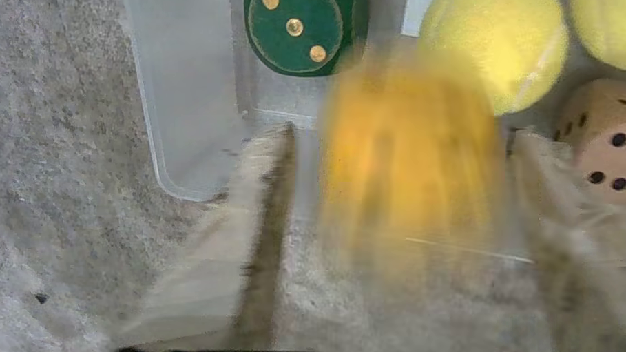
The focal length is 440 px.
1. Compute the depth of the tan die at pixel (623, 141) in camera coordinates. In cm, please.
about 18.1 centimetres
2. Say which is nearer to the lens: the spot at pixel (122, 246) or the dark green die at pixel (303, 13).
the dark green die at pixel (303, 13)
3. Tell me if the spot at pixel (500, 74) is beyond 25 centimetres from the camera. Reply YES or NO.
NO
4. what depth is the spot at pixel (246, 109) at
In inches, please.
about 11.4 inches
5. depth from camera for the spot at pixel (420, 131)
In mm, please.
about 130 millimetres
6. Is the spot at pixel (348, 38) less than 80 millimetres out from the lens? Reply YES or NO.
NO
